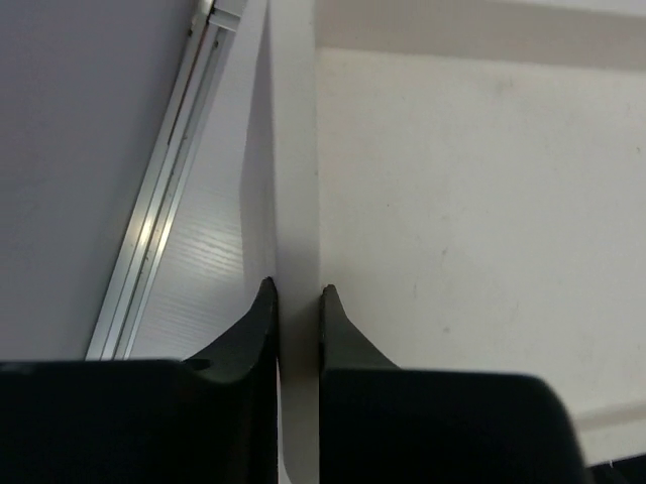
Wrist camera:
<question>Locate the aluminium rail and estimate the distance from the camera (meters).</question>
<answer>(x=162, y=221), 0.384 m</answer>
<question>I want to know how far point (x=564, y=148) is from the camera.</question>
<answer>Roughly 0.231 m.</answer>
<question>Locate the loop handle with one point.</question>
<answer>Not visible.</answer>
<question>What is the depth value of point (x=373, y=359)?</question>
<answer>Roughly 0.079 m.</answer>
